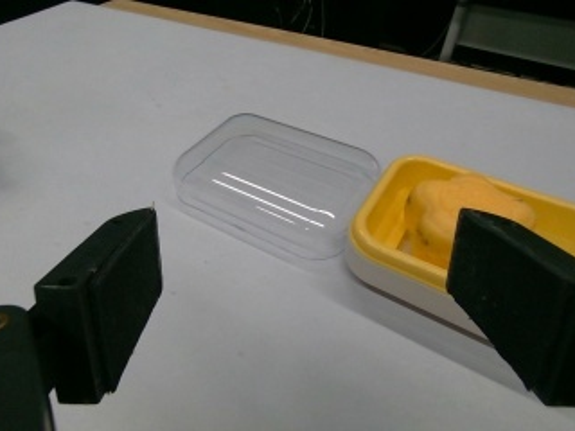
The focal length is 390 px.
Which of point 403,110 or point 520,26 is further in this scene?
point 520,26

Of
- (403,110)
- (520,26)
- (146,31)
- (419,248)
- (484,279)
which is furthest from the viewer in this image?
(520,26)

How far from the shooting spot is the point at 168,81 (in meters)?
0.393

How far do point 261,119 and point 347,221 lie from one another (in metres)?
0.132

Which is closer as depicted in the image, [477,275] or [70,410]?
[477,275]

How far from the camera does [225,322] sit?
206 millimetres

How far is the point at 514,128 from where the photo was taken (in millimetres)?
343

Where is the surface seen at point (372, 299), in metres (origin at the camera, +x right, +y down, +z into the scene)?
(0.047, 0.046, 0.219)

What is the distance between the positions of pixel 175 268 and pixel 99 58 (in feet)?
1.062

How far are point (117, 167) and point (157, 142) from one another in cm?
4.0

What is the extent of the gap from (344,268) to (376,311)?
0.032 metres

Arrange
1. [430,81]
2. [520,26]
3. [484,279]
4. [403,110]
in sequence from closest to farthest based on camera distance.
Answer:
[484,279]
[403,110]
[430,81]
[520,26]

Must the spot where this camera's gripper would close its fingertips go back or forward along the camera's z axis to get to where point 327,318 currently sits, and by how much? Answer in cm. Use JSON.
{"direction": "forward", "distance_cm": 9.7}

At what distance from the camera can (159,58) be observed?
433mm

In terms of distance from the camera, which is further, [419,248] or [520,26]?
[520,26]

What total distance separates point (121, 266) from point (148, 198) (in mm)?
209

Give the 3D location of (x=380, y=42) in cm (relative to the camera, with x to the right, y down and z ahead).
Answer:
(38.0, -71.5, 162.0)

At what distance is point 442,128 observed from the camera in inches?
13.43

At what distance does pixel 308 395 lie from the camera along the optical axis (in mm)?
181

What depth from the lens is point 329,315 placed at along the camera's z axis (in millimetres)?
211

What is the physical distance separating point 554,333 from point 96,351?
0.080m

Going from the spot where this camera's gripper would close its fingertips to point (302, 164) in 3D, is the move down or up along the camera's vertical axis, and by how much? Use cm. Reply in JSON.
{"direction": "up", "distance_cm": 4.6}

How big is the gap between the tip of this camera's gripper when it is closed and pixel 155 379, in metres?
0.121

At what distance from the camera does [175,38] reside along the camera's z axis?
1.550 ft

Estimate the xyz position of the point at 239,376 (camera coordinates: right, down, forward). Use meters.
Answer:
(-0.023, 0.077, 0.186)

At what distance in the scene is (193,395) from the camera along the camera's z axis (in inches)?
7.05

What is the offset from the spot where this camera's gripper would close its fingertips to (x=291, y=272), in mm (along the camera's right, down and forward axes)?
(-1, 27, 118)
